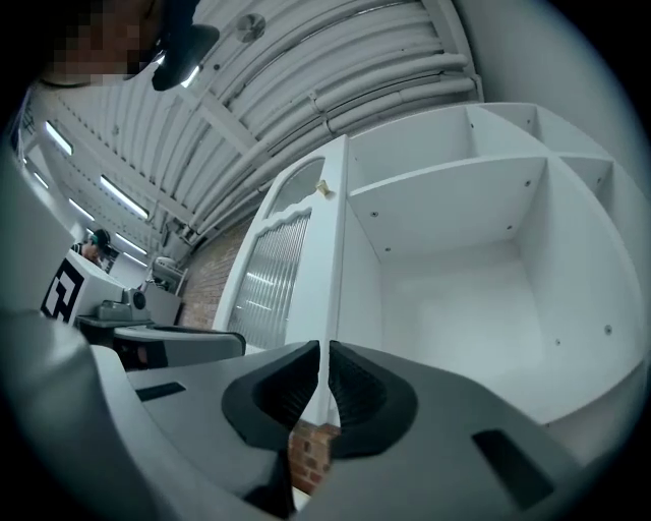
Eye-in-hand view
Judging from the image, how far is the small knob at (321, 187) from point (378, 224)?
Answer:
roughly 14.9 cm
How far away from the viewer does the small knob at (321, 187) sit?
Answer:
roughly 26.4 cm
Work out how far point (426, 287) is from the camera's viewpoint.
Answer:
roughly 34.3 cm
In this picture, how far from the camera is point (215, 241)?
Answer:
roughly 196.3 cm
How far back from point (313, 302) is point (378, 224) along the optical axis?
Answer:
roughly 15.0 cm
